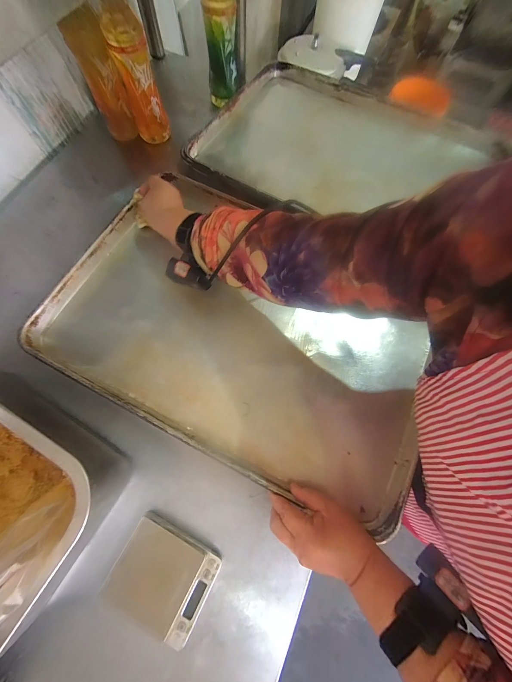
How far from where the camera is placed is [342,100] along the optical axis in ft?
2.014

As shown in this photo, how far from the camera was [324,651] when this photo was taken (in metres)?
0.915

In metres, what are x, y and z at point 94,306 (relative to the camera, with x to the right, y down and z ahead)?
(-0.269, -0.057, 0.409)

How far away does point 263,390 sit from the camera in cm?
38.9

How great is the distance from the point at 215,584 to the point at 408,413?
365mm

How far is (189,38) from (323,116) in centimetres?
54.2

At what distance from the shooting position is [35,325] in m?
0.385

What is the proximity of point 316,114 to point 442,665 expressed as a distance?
3.050 ft

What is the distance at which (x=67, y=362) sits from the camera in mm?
383

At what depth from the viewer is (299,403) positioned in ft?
1.269

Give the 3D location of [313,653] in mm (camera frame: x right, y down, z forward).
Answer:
(208, 1144, 900)

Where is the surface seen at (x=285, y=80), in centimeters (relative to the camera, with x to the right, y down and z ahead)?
(7.4, -66.3, 62.7)

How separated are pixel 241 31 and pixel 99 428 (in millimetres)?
858

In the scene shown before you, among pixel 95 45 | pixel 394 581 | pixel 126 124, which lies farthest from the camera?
pixel 126 124

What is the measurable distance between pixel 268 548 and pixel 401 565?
41.35 inches

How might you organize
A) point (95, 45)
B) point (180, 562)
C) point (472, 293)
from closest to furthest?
point (472, 293) < point (180, 562) < point (95, 45)

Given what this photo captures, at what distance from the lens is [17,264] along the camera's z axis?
0.463m

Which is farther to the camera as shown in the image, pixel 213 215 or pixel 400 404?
pixel 400 404

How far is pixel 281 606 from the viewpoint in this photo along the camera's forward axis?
0.323 m

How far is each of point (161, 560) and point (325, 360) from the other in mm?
361

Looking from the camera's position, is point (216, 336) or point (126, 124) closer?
point (216, 336)

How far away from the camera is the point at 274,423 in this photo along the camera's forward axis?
0.377 metres

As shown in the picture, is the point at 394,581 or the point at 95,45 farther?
the point at 95,45
